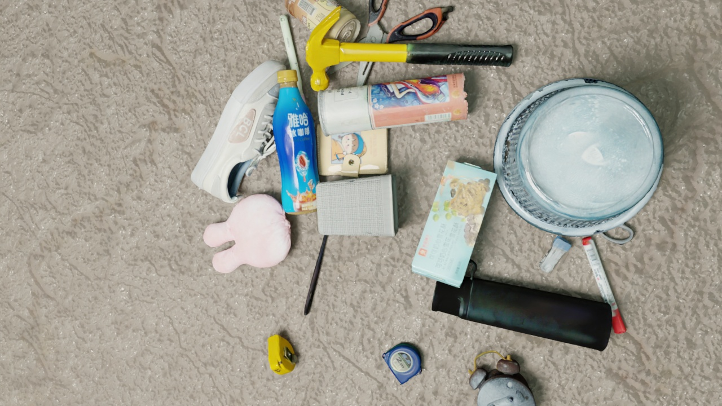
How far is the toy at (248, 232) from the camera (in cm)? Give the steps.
Opposite edges: (203, 233), (290, 233)
Actual size across the view ≈ 14.4 cm
Size in pixels = 290 - 203 = 87 px
Focal length ≈ 520 px
Depth = focal length × actual size / size in pixels = 520 × 14.4 / 87 = 86.1 cm
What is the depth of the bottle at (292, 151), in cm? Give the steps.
Opposite edges: (286, 70), (303, 214)
Actual size across the view ≈ 22.5 cm
Size in pixels = √((303 - 286)² + (214 - 70)²) = 145 px
Depth = focal length × actual size / size in pixels = 520 × 22.5 / 145 = 80.7 cm
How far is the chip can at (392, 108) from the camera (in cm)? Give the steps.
Opposite edges: (318, 114), (466, 95)
Actual size across the view ≈ 22.2 cm
Size in pixels = √((466 - 318)² + (114 - 95)²) = 149 px
Depth = focal length × actual size / size in pixels = 520 × 22.2 / 149 = 77.5 cm
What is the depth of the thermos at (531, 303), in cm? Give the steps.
Opposite edges: (438, 281), (611, 330)
Actual size across the view ≈ 26.2 cm
Size in pixels = √((611 - 438)² + (330 - 281)²) = 180 px
Depth = focal length × actual size / size in pixels = 520 × 26.2 / 180 = 75.7 cm
